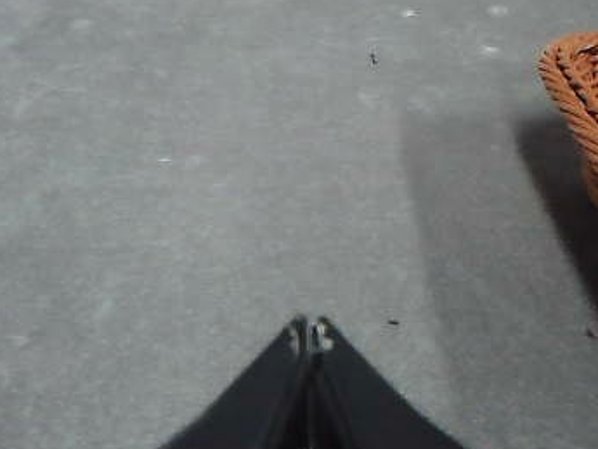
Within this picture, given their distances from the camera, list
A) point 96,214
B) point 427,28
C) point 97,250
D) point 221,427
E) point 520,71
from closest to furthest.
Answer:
1. point 221,427
2. point 97,250
3. point 96,214
4. point 520,71
5. point 427,28

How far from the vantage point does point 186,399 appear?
275 millimetres

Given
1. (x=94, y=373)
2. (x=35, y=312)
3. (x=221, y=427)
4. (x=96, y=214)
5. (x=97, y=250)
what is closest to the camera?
(x=221, y=427)

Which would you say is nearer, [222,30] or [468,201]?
[468,201]

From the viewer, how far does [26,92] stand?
18.50 inches

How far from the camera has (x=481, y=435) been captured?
25.9 centimetres

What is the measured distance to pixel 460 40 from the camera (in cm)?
51.8

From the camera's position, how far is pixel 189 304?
314 mm

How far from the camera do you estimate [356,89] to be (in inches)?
18.27

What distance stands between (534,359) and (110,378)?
0.498 ft

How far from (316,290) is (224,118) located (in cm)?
15.4

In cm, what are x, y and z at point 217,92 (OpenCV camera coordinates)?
(-4.8, -7.8, 46.4)

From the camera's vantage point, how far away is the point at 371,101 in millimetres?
451

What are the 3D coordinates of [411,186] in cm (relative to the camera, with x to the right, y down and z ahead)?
(5.4, -1.8, 37.9)

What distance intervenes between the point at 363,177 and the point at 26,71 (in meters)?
0.240

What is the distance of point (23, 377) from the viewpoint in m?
0.286

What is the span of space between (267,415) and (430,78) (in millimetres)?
401

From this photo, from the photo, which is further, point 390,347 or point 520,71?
point 520,71

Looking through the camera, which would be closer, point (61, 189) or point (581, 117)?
point (581, 117)

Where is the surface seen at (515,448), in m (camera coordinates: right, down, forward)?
(0.069, 0.071, 0.255)

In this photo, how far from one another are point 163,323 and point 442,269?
115 mm

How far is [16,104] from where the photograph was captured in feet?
1.500

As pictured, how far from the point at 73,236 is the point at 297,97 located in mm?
165
